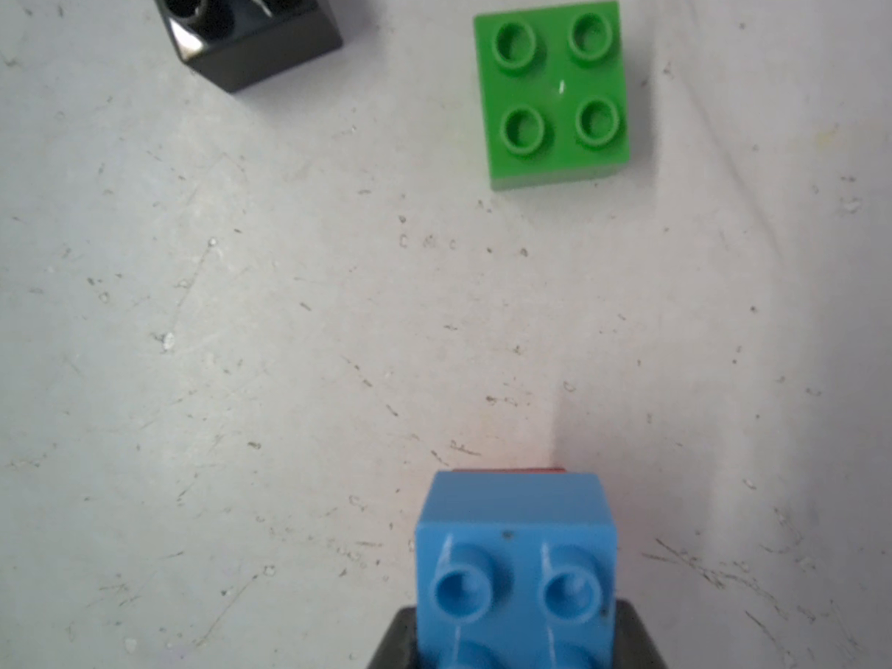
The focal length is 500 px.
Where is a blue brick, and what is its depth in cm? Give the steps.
Position in the image: (514, 536)
Edges: (418, 636), (612, 636)
Apparent size = 612 - 418 = 194 px
True size ≈ 3.0 cm
Depth = focal length · true size / apparent size = 500 · 3.0 / 194 = 7.7 cm
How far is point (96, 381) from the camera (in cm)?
13.2
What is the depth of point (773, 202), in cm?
13.3
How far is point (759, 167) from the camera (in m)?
0.131
